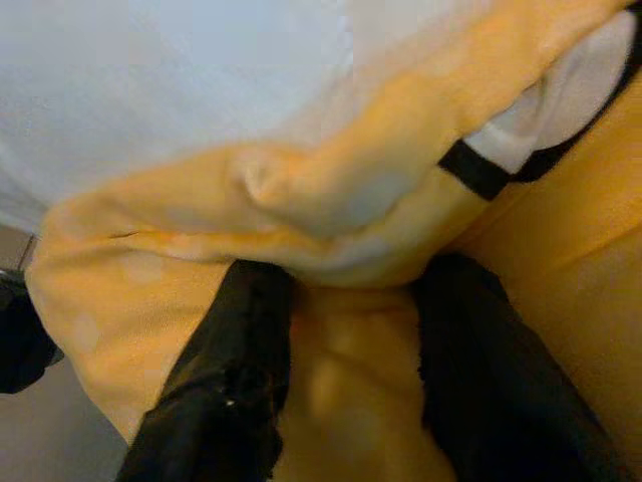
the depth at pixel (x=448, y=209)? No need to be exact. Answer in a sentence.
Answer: From the viewpoint of this photo, pixel (x=448, y=209) is 3 inches away.
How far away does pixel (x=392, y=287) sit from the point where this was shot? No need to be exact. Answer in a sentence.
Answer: The distance between the lens and pixel (x=392, y=287) is 3 inches.
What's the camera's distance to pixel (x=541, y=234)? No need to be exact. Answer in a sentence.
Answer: Along the camera's viewing axis, pixel (x=541, y=234) is 3 inches out.
